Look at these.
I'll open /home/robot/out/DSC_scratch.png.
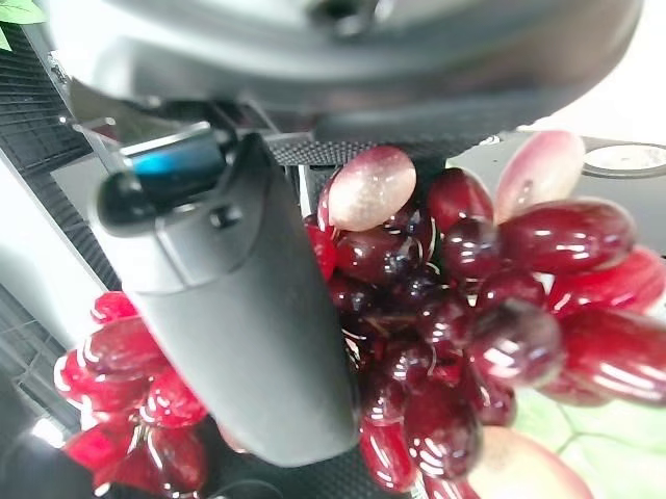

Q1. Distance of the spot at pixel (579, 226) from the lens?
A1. roughly 3.2 inches

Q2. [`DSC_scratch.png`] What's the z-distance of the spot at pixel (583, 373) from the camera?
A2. roughly 3.3 inches

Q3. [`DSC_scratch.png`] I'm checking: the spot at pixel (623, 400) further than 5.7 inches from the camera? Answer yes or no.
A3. no

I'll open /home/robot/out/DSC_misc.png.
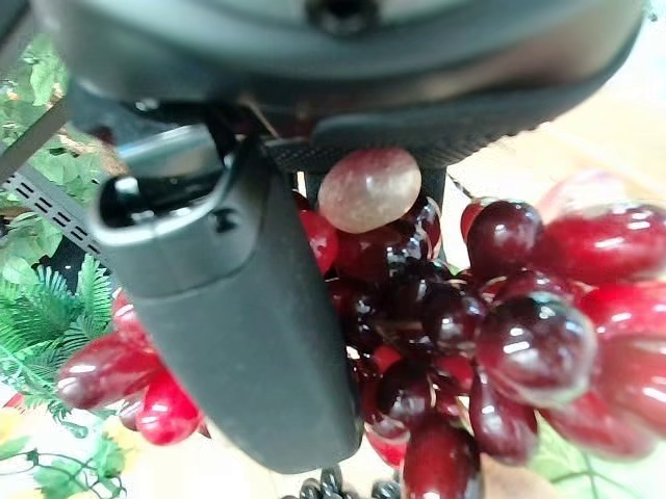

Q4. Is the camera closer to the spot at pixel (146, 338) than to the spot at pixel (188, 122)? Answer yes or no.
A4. no

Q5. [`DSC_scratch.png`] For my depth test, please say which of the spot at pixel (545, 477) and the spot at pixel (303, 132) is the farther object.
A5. the spot at pixel (545, 477)

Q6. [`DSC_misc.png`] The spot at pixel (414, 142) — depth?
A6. roughly 2.6 inches

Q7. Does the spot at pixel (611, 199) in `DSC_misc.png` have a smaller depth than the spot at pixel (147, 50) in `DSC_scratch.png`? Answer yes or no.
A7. no

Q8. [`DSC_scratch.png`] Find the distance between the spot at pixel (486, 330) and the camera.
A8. roughly 3.3 inches

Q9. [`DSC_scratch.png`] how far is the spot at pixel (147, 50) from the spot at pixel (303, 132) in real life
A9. roughly 1.1 inches

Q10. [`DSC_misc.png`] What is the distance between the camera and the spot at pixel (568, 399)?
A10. roughly 2.6 inches

